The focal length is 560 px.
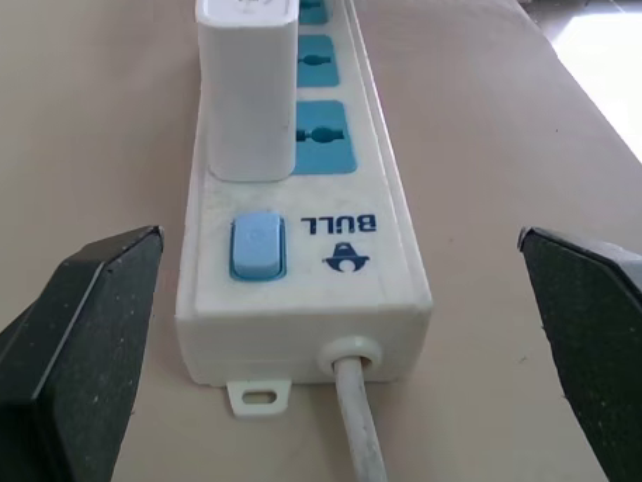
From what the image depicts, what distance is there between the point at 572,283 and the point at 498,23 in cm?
23.0

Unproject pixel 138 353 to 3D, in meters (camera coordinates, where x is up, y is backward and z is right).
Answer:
(-0.018, -0.091, -0.030)

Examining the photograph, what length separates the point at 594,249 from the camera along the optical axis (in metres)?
0.088

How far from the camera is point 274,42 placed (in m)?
0.117

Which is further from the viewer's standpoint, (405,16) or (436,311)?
(405,16)

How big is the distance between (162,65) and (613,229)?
0.635 ft

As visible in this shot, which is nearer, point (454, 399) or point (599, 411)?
point (599, 411)

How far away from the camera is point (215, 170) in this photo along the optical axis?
0.474 ft

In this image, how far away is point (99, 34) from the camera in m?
0.258

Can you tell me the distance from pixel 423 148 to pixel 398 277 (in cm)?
9.7

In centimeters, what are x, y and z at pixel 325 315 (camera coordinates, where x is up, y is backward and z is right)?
(-1.6, -12.5, 0.1)

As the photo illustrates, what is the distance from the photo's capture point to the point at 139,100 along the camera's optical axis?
0.226 m

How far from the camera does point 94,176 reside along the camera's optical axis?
0.195 m

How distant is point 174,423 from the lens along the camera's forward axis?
0.462 ft

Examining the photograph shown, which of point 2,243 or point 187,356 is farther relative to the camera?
point 2,243

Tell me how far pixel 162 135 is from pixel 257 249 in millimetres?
105

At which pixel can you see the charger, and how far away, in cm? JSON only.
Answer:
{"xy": [249, 62], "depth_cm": 12.0}

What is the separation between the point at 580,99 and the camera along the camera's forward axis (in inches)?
9.44
